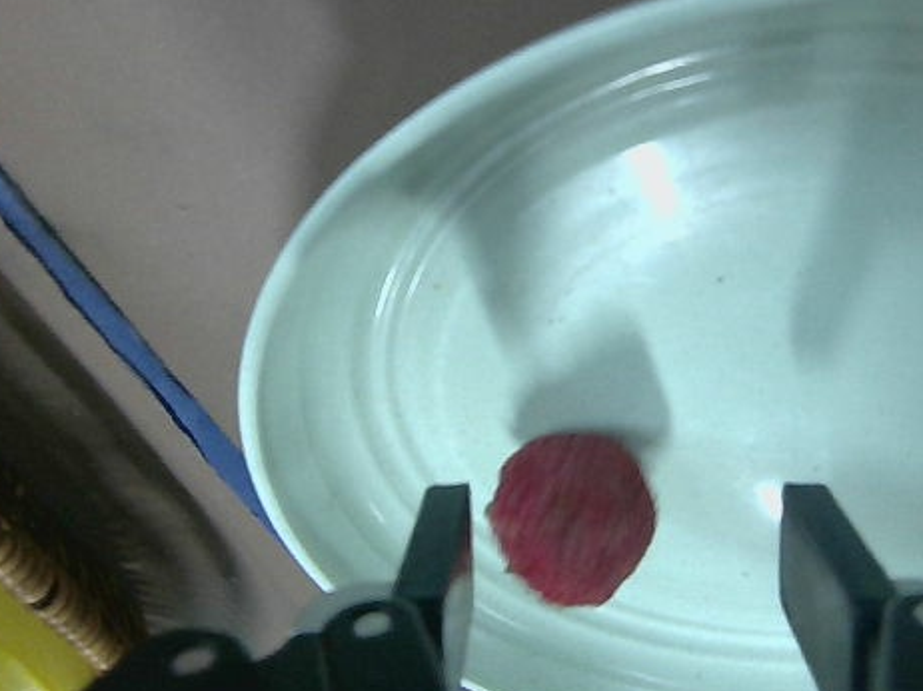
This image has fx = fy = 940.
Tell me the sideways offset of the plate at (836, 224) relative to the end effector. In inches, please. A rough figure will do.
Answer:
Right by 1 inch.
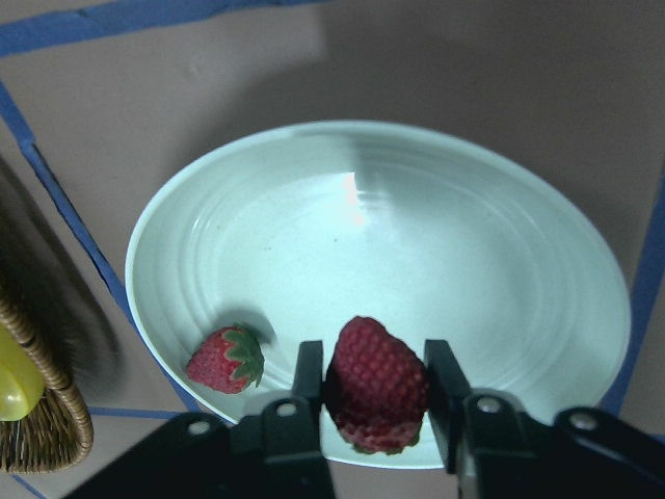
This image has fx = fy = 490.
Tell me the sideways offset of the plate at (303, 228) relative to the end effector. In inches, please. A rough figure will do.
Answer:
Left by 1 inch.
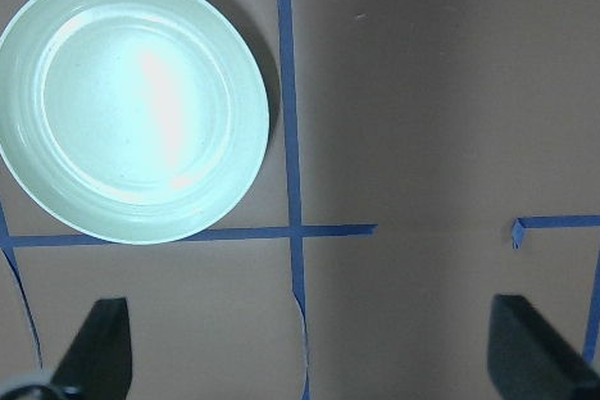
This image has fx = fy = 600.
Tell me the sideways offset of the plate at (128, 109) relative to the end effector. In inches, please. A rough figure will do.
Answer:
Left by 5 inches.
